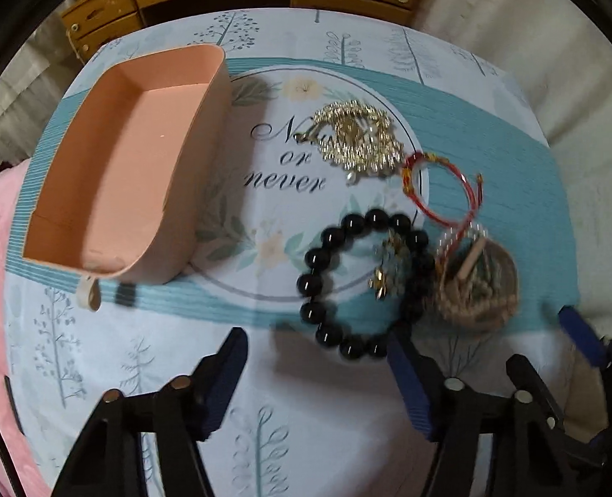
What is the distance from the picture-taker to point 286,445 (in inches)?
5.06

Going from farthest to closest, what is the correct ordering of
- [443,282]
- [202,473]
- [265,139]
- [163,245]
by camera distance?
[265,139]
[443,282]
[163,245]
[202,473]

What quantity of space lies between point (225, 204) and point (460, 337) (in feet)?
0.608

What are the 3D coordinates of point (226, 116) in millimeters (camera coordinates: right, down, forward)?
(-61, -102, 172)

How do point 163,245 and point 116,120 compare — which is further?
point 116,120

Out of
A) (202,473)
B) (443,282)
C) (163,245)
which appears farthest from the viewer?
(443,282)

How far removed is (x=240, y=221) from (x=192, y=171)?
4.4 cm

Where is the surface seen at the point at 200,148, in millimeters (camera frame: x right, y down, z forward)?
(-64, -61, 138)

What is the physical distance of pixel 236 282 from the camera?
5.89 inches

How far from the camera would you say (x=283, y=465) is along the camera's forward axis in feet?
0.409

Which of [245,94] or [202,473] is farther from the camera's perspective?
[245,94]

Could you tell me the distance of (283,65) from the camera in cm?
19.1

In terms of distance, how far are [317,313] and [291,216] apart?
62 mm

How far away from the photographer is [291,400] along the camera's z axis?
13.6 cm

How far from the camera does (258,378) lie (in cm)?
13.8

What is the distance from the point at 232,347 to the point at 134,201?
13.6cm

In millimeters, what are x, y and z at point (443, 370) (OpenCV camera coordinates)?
(95, 83, 145)

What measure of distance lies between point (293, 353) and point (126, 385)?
12.6 cm

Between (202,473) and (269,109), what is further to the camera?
(269,109)

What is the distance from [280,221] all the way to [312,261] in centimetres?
3.4

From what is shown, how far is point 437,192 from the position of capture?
17.2 cm

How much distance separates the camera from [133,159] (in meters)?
0.162

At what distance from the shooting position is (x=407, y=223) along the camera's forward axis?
15.2cm
